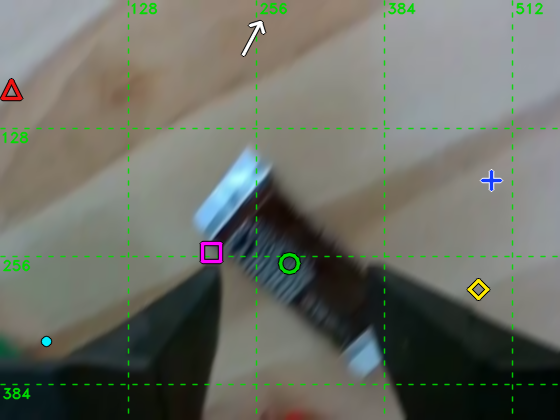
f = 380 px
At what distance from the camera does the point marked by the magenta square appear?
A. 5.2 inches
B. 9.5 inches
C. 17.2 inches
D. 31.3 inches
A. 5.2 inches
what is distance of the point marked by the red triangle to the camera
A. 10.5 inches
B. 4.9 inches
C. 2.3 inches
B. 4.9 inches
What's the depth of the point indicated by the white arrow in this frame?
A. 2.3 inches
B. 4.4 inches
B. 4.4 inches
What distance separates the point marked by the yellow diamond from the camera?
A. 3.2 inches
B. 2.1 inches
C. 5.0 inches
C. 5.0 inches
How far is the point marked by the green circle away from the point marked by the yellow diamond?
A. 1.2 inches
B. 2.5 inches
B. 2.5 inches
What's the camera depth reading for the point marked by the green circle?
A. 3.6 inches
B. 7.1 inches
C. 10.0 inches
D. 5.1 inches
D. 5.1 inches
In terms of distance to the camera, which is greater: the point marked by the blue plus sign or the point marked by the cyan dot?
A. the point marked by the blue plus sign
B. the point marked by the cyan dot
B. the point marked by the cyan dot
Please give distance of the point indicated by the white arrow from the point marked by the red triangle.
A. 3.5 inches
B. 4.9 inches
A. 3.5 inches
